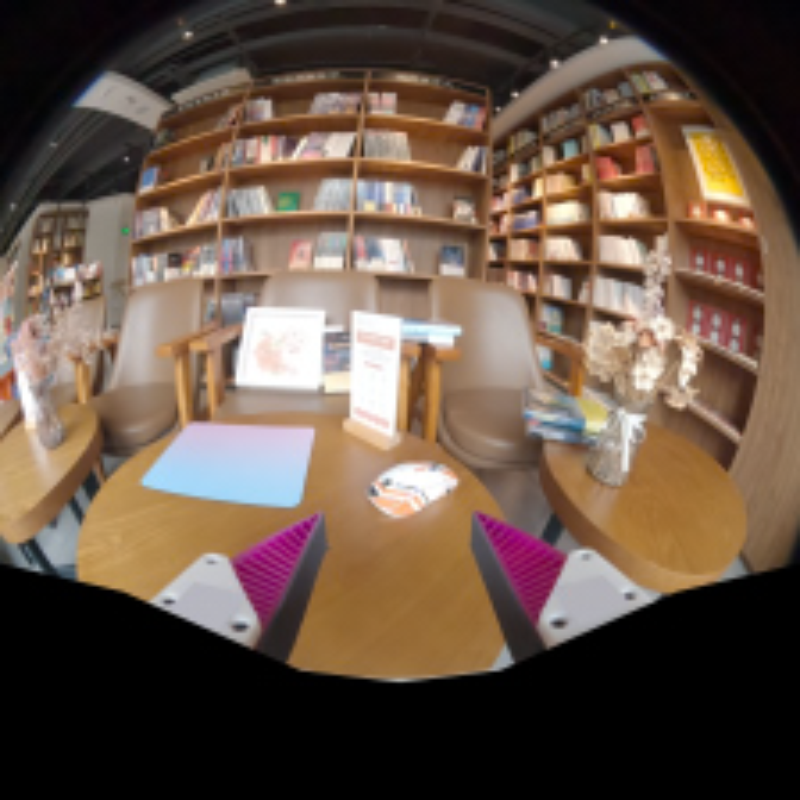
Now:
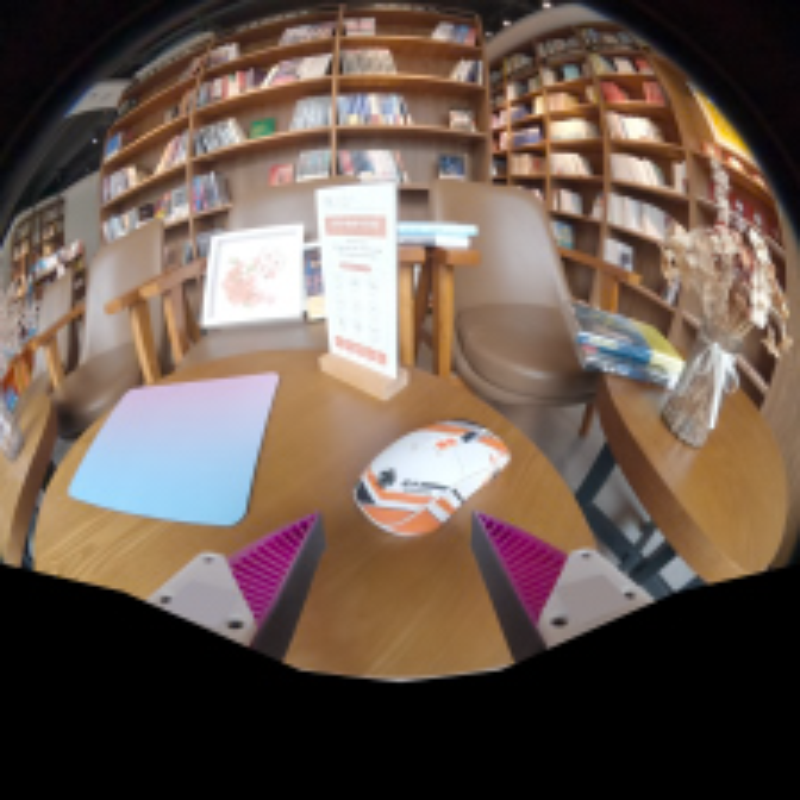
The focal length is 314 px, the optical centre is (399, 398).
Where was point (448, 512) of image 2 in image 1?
[419, 506]
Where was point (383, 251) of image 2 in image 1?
[392, 359]
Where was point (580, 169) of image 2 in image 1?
[570, 253]
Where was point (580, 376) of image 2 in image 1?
[531, 444]
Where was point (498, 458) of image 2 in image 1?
[449, 480]
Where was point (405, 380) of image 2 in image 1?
[399, 439]
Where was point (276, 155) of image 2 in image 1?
[299, 230]
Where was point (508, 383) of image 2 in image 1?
[479, 451]
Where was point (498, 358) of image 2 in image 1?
[471, 431]
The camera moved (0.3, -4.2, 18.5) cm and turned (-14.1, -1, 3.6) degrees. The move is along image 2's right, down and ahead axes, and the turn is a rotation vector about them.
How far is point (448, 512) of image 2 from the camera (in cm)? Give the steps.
Match in image 1: (419, 506)
Lens distortion: small
Corrected for the turn = (419, 506) rotated by (14.1, 1, -3.6) degrees = (427, 423)
Disparity in y = 423 − 512 = -89 px
Pixels from centre = 423 − 398 = 25 px
Depth = (focal length × move down − pixels from centre × move ahead) / disparity = (314 × (-4.2) − 25 × 18.5) / (-89) = (-1318.8 − 462.5) / (-89) = -1781.3 / (-89) = 20.0 cm
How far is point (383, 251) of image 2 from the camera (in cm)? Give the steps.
Match in image 1: (392, 359)
Lens distortion: too large to triangulate
Depth ≈ 25.1 cm
